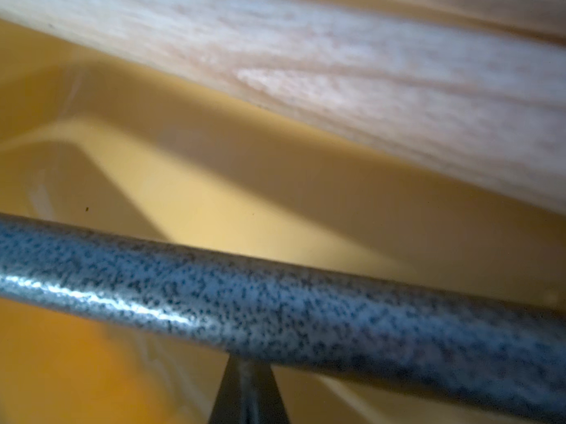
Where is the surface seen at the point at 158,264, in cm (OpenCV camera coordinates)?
(-3.7, 1.5, 7.8)

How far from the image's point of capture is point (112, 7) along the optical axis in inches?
3.00

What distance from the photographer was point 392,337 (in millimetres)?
74

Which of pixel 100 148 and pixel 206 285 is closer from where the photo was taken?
pixel 206 285

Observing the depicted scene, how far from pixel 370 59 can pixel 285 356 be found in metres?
0.072

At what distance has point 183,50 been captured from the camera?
0.077 metres

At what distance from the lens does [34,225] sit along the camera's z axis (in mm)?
82

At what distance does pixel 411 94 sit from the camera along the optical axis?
0.220 feet

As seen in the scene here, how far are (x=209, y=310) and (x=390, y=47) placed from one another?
0.247ft

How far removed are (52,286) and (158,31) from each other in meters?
0.079

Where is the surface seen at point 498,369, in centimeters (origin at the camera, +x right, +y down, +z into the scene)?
(4.9, 3.4, 7.3)

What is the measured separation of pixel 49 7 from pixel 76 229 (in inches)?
2.79

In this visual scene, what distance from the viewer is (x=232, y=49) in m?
0.073

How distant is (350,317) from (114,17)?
0.350ft

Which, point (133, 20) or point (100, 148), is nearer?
point (133, 20)

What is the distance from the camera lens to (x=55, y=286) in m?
0.075

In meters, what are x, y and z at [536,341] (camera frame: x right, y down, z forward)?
(0.058, 0.028, 0.075)

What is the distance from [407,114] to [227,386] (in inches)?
3.21

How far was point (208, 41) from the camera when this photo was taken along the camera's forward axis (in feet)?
0.242

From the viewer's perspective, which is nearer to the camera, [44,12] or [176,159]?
[44,12]

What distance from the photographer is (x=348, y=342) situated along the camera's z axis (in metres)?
0.074
